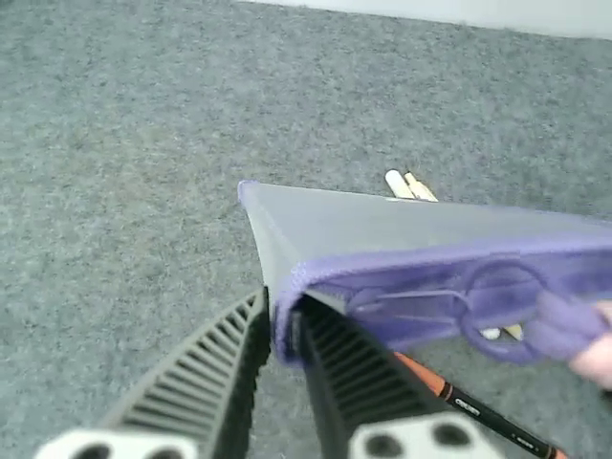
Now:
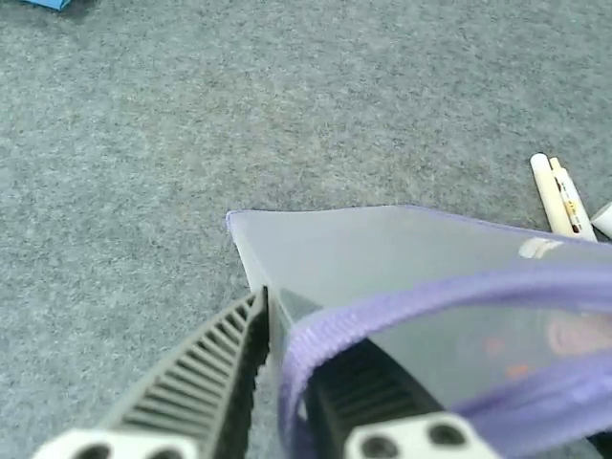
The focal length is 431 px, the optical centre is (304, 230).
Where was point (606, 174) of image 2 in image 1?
[466, 177]
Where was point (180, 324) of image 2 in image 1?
[65, 405]
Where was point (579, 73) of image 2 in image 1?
[427, 91]
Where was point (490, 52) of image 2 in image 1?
[347, 82]
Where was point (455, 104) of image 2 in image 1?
[323, 134]
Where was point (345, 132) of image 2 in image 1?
[222, 175]
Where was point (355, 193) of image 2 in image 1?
[239, 232]
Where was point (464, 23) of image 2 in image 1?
[320, 60]
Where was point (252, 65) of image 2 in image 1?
[119, 122]
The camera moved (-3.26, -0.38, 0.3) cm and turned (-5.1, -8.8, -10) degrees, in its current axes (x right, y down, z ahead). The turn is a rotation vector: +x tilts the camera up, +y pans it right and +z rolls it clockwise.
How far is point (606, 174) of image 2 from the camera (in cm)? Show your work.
Same point in image 1: (466, 177)
Lens distortion: small
Corrected for the turn = (466, 177) rotated by (5.1, 8.8, 10) degrees = (560, 170)
Parallax in x = 560 - 606 = -46 px
Pixels from centre = 560 - 304 = 256 px
Depth = (focal length * move right - pixels from centre * move ahead) / parallax = (431 * (-3.26) - 256 * 0.3) / (-46) = (-1405.06 - 76.8) / (-46) = -1481.86 / (-46) = 32.2 cm
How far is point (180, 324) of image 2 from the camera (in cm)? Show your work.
Same point in image 1: (65, 405)
Lens distortion: small
Corrected for the turn = (65, 405) rotated by (5.1, 8.8, 10) degrees = (130, 317)
Parallax in x = 130 - 180 = -50 px
Pixels from centre = 130 - 304 = -174 px
Depth = (focal length * move right - pixels from centre * move ahead) / parallax = (431 * (-3.26) - (-174) * 0.3) / (-50) = (-1405.06 - (-52.2)) / (-50) = -1352.86 / (-50) = 27.1 cm
